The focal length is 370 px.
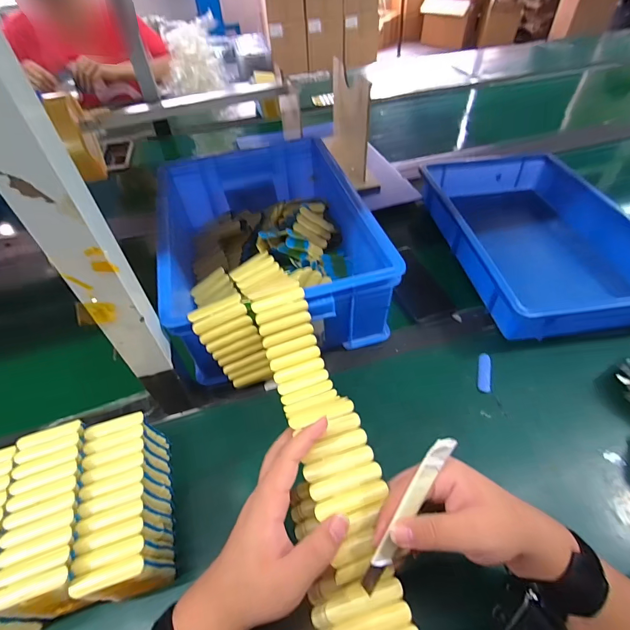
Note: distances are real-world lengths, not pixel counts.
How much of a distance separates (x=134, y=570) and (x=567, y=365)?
57.0 centimetres

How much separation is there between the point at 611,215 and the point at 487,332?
362mm

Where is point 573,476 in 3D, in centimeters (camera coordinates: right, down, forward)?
(30.8, 19.3, 43.8)

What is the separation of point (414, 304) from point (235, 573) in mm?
455

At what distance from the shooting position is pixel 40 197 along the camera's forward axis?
0.257 m

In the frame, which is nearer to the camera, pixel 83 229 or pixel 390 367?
pixel 83 229

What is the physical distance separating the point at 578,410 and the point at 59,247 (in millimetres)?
609

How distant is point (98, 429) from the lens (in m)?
0.400

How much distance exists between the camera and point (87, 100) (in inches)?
54.71

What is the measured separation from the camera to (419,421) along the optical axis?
0.477 meters

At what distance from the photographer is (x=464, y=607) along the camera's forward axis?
0.334m

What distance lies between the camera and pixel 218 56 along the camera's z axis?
117.1 cm

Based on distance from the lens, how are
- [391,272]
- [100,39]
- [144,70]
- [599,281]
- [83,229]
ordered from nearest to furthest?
[83,229]
[391,272]
[599,281]
[144,70]
[100,39]

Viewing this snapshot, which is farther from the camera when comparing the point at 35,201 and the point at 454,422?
the point at 454,422

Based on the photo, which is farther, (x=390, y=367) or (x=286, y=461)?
(x=390, y=367)

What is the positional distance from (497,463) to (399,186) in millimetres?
617

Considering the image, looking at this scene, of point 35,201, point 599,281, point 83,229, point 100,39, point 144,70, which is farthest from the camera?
point 100,39

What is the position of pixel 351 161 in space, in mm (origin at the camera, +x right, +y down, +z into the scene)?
(91, -388, 927)

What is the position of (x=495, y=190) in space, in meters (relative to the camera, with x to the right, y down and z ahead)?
(0.420, -0.290, 0.854)

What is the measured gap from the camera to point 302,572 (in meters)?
0.254

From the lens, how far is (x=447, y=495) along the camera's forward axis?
28.5 centimetres

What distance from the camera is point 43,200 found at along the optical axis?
258 millimetres

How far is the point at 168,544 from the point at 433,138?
154.9cm
